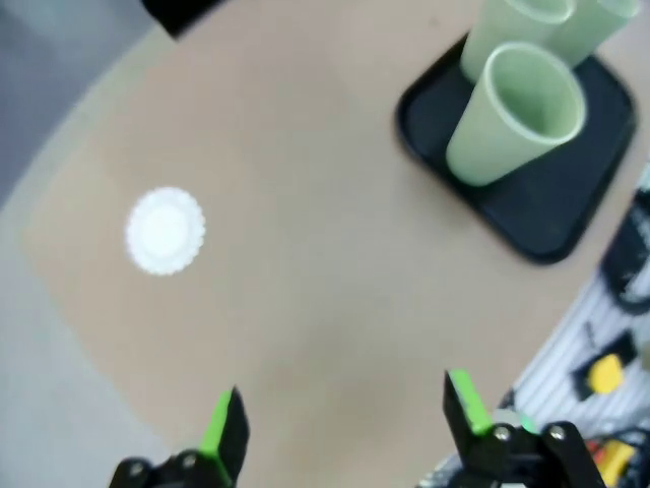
**Would you say the surface at (x=186, y=285) sits under 70 cm away from the camera? (yes/no)**
yes

**The surface at (x=186, y=285) from the surface at (x=434, y=382), distance? A rough figure will do.**
28 cm

**What depth would a depth sensor at the camera report for the surface at (x=391, y=15)? A rough figure will do.**
40 cm

**Find the distance between the surface at (x=504, y=251) and the surface at (x=85, y=185). A rough figure will do.**
51 cm

**How far away from the viewer does the surface at (x=403, y=286) sit? A rough figure will do.**
37 cm

**How far into the scene is the surface at (x=504, y=251), counting from the camera? A rough figure will do.**
37 cm

**distance from camera to the surface at (x=85, y=185)? A rough figure will do.**
40 cm

